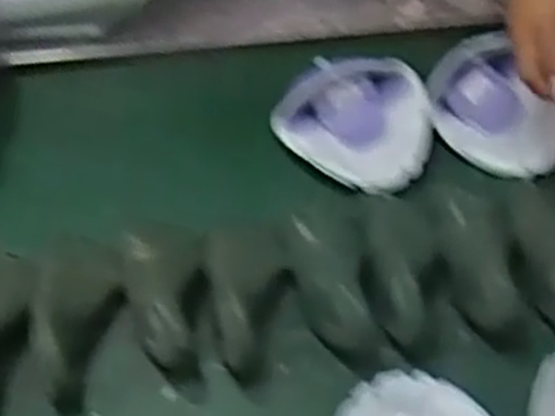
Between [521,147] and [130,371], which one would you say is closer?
[130,371]

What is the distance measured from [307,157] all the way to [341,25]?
0.256 m

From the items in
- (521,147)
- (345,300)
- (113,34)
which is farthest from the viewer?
(113,34)

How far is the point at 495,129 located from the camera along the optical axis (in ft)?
3.363

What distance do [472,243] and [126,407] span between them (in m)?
0.367

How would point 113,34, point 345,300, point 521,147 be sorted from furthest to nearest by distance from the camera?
point 113,34
point 521,147
point 345,300

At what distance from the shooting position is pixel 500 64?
1.049m

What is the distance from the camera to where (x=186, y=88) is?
1.173 m

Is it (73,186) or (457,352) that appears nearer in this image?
(457,352)

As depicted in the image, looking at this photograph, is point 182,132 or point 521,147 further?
point 182,132

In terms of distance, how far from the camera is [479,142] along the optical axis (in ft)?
3.347

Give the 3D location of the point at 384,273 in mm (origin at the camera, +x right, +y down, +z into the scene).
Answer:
(103, 63, 862)

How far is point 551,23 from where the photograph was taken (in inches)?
36.71

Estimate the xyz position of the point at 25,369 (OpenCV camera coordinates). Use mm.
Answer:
(-231, 149, 845)

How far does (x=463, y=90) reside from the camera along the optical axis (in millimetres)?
1046

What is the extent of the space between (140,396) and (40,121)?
413mm

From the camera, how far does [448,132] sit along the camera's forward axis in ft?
3.358

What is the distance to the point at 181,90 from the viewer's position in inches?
46.06

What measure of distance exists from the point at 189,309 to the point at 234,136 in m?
0.337

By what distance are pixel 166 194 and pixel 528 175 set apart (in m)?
0.426

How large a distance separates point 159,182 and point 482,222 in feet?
1.326

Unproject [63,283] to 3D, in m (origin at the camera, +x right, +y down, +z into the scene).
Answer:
(-0.199, 0.071, 0.857)

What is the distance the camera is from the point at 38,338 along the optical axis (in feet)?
2.689
